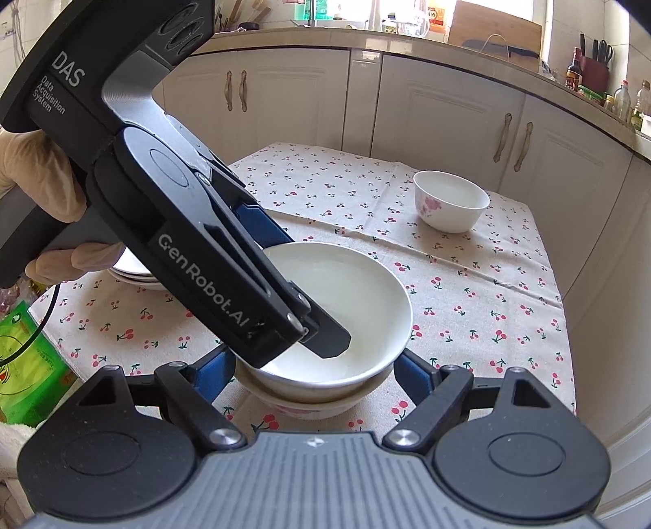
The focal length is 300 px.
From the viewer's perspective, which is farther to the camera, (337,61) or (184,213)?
(337,61)

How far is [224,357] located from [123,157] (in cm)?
8.2

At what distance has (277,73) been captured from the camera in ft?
2.430

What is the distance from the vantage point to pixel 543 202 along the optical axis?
642 millimetres

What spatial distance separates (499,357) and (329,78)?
0.793 meters

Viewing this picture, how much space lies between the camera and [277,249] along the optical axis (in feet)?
0.599

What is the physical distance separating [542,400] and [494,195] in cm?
53.8

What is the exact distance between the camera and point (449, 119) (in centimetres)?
64.5

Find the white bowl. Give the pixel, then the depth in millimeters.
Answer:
[346, 285], 184 millimeters

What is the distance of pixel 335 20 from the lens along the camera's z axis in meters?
0.931

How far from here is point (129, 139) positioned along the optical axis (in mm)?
64

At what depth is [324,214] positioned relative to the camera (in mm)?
394

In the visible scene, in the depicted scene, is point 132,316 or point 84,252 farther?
point 132,316

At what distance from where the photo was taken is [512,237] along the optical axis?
1.240 ft

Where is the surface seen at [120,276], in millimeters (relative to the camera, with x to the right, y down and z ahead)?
(-179, -3, 235)

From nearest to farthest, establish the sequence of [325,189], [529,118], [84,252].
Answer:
1. [84,252]
2. [325,189]
3. [529,118]

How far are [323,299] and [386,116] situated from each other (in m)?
0.716

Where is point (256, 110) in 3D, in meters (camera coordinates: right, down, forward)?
(-0.191, -0.537, 0.845)
